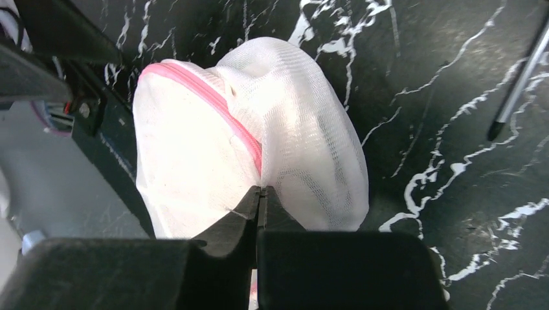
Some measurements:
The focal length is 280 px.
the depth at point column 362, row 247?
3.3 centimeters.
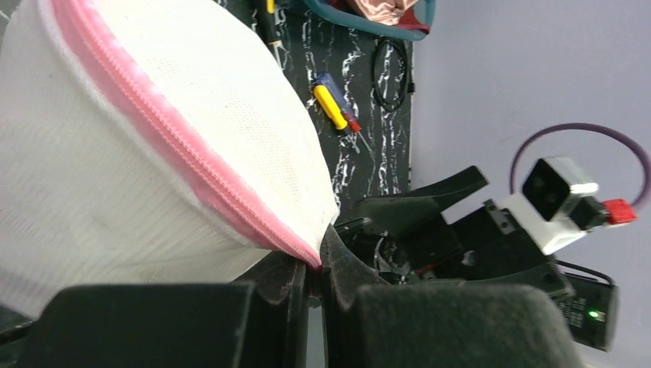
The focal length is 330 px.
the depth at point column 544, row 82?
62.0 centimeters.
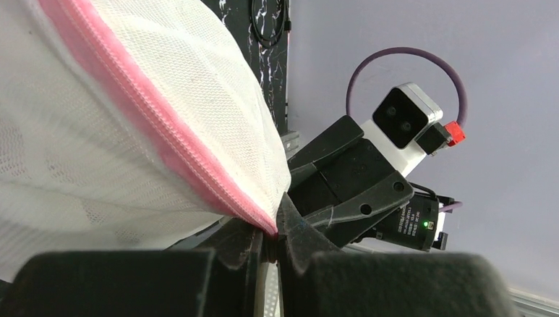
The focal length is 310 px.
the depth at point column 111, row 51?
8.5 centimeters.
